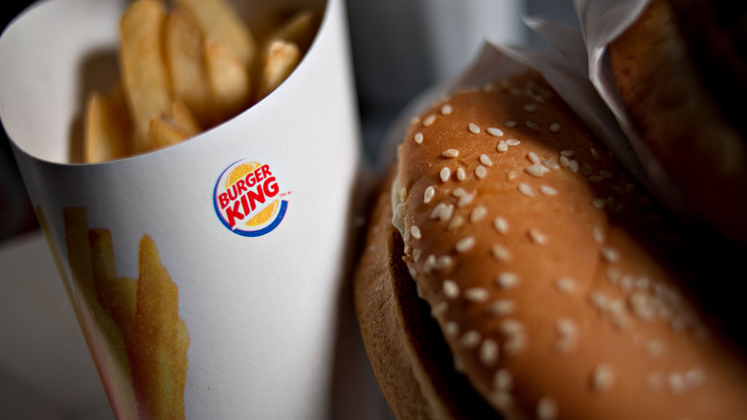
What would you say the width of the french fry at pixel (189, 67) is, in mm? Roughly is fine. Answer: 10 millimeters.
